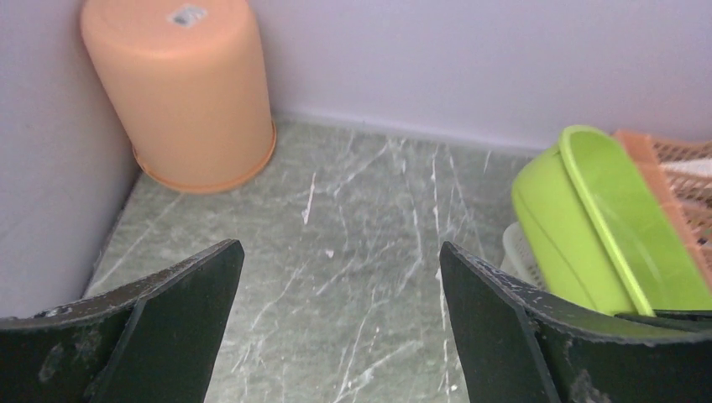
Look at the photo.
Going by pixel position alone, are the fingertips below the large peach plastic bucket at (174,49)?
Yes.
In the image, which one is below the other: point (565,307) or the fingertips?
Point (565,307).
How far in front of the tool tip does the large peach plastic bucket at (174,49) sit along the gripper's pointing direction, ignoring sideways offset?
31.4 centimeters.
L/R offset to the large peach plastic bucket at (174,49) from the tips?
Left 20.4 centimeters.
